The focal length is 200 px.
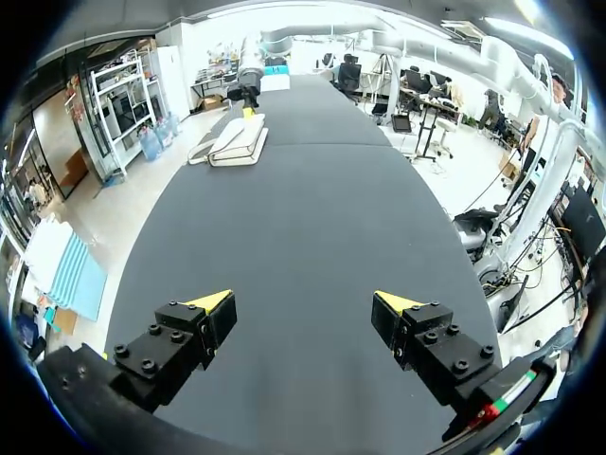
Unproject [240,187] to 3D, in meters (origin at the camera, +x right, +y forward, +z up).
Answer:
(-0.142, 0.440, 0.088)

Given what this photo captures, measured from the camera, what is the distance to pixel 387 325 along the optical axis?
0.085 m

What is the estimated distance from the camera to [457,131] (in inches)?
121.41

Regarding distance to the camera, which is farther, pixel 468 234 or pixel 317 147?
pixel 468 234

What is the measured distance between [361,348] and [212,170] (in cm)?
53.1

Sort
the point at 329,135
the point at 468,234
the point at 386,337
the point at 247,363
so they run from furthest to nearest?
the point at 468,234
the point at 329,135
the point at 247,363
the point at 386,337

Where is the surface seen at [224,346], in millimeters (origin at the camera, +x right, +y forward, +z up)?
(-104, 218, -161)

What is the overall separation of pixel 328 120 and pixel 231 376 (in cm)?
84.1

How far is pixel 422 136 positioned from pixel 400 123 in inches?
24.02

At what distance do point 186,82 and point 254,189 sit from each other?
5.552 metres

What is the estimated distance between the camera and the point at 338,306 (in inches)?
10.11

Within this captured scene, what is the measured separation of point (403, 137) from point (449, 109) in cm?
80.3

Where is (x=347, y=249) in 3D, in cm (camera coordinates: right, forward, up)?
(7.2, 32.0, -3.9)

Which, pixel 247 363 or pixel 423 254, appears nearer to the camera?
pixel 247 363

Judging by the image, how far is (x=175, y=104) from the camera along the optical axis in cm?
336.9

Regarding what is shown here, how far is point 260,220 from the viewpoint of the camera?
368 millimetres

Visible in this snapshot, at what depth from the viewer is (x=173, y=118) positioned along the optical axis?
271.9 centimetres

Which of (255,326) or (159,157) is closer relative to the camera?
(255,326)

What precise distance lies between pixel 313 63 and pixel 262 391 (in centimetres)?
581.8

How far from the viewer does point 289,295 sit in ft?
0.890

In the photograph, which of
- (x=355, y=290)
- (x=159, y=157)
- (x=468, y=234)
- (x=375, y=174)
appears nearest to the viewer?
(x=355, y=290)

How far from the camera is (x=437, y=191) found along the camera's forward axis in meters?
1.630

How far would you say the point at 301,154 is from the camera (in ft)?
1.739
